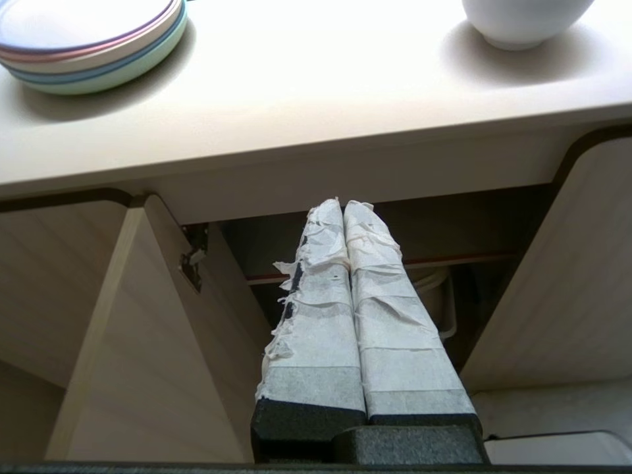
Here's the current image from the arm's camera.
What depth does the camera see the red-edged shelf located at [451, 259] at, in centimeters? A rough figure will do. 75 cm
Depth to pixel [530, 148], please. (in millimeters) 390 mm
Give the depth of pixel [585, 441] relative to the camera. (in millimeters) 785 mm
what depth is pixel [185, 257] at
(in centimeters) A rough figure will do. 47 cm
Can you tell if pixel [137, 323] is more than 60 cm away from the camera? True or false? false
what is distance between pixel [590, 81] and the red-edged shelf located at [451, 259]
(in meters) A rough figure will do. 0.43 m
